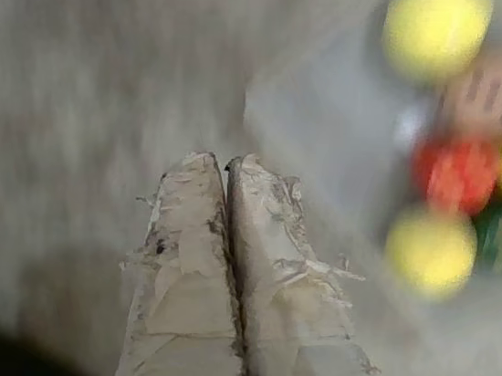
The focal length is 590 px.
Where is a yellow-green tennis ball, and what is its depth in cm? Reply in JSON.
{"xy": [444, 5], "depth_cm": 36.9}
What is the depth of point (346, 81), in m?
0.456
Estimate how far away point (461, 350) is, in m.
0.530
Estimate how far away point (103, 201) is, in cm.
49.6
